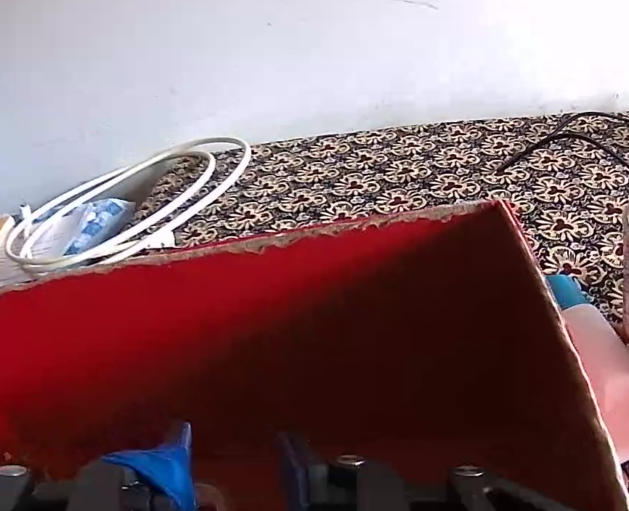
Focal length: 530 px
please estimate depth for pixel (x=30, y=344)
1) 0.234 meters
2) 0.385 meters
1
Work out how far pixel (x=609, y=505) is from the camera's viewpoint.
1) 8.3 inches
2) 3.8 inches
2
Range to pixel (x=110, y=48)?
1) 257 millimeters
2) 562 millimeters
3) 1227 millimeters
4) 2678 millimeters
2
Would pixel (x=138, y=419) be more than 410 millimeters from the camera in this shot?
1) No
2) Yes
1
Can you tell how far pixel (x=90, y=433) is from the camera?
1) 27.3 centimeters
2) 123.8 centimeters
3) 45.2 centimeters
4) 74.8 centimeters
1
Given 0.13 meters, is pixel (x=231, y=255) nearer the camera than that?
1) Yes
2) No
2
